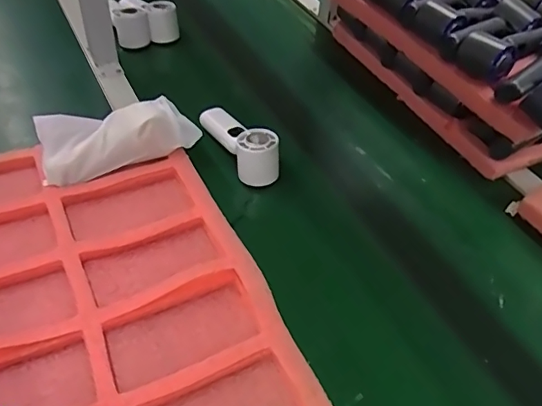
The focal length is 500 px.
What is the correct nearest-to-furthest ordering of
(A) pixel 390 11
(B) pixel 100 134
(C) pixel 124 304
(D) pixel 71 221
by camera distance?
(C) pixel 124 304
(D) pixel 71 221
(B) pixel 100 134
(A) pixel 390 11

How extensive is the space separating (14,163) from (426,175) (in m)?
0.544

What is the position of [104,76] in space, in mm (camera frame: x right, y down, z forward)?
(-273, -208, 821)

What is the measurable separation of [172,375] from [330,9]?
0.801 meters

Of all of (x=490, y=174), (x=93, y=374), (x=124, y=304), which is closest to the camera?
(x=93, y=374)

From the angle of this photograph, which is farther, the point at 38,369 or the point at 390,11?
the point at 390,11

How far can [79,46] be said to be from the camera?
0.771 meters

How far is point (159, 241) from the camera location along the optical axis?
1.837 feet

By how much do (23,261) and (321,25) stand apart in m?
0.770

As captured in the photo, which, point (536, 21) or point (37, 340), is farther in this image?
point (536, 21)

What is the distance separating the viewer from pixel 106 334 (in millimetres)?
472

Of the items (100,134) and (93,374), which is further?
(100,134)

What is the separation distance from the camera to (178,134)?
0.648 meters

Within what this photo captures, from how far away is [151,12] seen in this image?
911 mm

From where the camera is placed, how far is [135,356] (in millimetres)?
463

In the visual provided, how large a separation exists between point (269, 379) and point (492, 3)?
680mm

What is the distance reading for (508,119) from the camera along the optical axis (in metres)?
0.659

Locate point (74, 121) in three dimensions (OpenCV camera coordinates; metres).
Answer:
(-0.239, -0.099, 0.609)

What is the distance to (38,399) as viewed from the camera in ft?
1.438

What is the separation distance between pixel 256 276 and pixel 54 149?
0.961ft

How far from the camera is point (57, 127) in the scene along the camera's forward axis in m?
0.599

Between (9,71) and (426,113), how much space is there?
0.638m

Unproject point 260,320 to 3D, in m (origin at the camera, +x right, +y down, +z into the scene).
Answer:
(-0.011, 0.114, 0.487)
